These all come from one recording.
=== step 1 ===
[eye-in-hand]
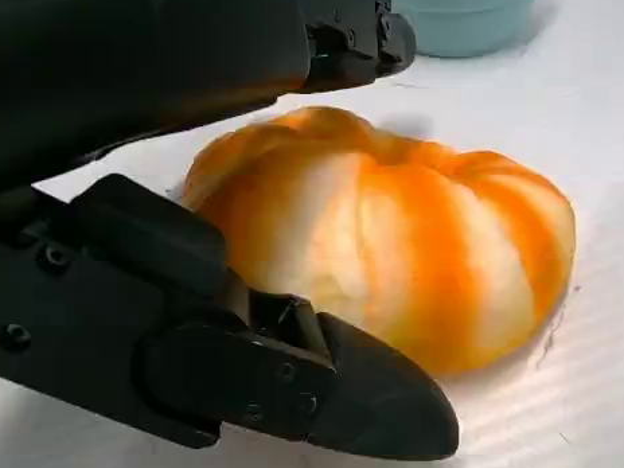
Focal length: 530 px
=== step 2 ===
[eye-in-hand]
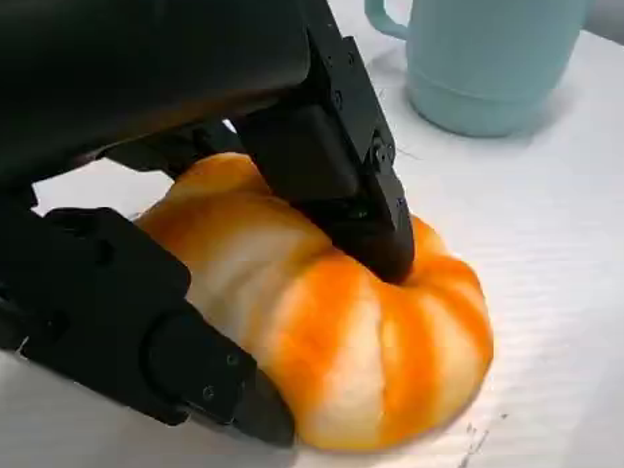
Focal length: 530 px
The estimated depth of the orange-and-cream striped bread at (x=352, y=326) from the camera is 126 millimeters.
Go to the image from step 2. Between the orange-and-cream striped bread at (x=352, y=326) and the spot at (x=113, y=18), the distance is 87 millimeters.
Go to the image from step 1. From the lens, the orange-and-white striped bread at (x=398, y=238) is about 117 millimeters away.
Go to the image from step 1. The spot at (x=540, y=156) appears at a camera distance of 189 millimeters.
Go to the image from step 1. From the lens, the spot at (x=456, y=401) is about 129 millimeters away.
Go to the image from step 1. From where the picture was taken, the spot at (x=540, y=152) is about 191 millimeters away.
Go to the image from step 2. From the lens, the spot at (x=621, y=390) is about 159 millimeters away.
